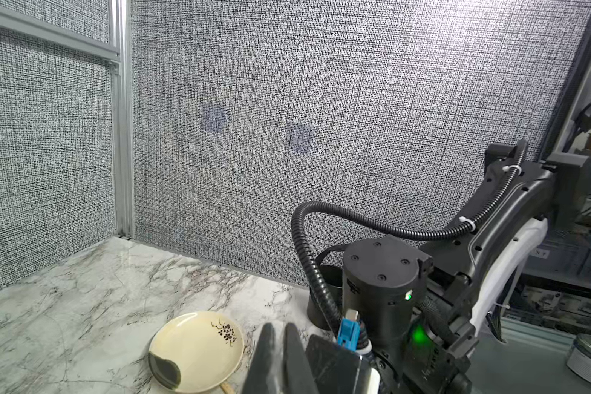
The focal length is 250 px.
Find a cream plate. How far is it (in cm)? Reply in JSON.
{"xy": [196, 347], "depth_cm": 40.4}
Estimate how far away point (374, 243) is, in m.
0.200
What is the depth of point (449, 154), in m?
0.551
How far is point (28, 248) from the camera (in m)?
0.541
